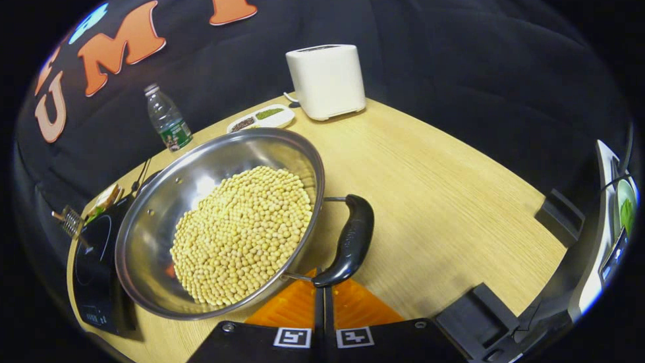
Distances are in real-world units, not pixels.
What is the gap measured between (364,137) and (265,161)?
15.2 centimetres

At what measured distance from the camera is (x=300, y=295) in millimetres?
103

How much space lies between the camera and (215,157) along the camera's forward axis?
0.903 feet

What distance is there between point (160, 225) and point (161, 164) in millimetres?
328

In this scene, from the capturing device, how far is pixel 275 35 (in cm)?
52.4

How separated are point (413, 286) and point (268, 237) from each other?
0.140 m

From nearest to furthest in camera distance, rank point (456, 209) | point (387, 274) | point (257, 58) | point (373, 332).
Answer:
point (373, 332)
point (387, 274)
point (456, 209)
point (257, 58)

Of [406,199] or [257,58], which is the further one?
[257,58]

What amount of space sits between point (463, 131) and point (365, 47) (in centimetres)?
47.2

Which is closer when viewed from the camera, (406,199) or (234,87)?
(406,199)

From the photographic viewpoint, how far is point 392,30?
1.632ft

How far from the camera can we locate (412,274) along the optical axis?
144 mm

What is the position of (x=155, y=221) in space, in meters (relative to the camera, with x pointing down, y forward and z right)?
(0.062, 0.218, -0.229)

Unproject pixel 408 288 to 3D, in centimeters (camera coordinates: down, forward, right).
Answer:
(9.5, 13.5, 6.7)

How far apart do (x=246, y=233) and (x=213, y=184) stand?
119mm

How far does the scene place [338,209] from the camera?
0.215 meters

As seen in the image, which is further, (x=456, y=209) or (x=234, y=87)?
(x=234, y=87)

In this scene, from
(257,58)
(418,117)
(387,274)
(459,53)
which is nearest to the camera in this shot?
(387,274)

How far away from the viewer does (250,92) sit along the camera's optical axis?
0.617 meters

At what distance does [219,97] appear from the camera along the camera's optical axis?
58.2cm

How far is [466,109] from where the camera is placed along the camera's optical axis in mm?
496

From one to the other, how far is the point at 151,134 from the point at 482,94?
1046 mm

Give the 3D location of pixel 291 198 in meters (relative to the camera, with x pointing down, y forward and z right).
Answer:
(0.021, 0.224, -0.033)
